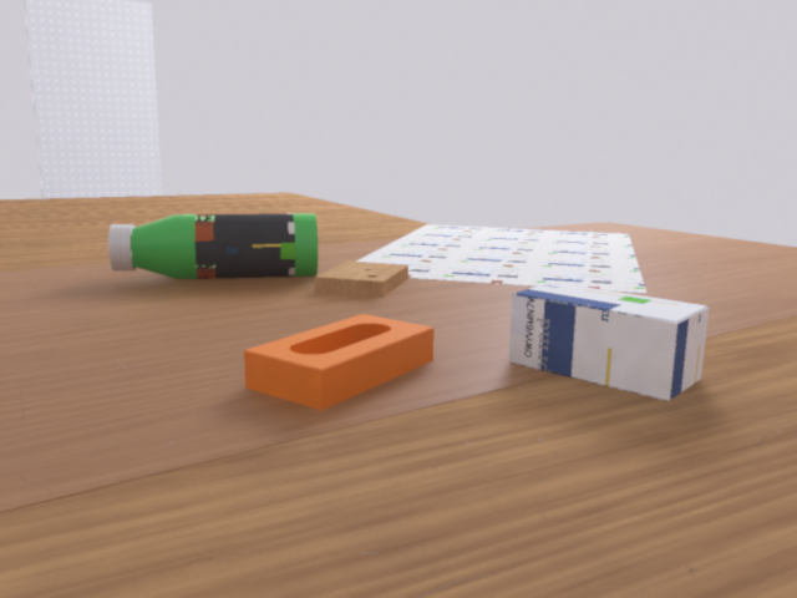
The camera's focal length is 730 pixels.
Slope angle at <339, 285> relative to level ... 89 deg
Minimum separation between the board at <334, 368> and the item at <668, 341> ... 3.3 centimetres
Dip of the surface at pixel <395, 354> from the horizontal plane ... 90 deg
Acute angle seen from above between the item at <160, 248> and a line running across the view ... 11 deg
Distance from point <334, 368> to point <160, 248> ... 24.4 centimetres
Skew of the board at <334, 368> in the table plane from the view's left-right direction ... 55 deg
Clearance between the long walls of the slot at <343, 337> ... 1.8 centimetres
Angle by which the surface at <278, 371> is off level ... 90 deg
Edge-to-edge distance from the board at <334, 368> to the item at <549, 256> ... 16.6 centimetres
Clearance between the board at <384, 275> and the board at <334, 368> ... 10.2 centimetres
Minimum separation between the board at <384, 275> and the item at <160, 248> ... 1.1 centimetres
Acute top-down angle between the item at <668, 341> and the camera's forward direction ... 50 deg
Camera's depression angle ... 13 deg
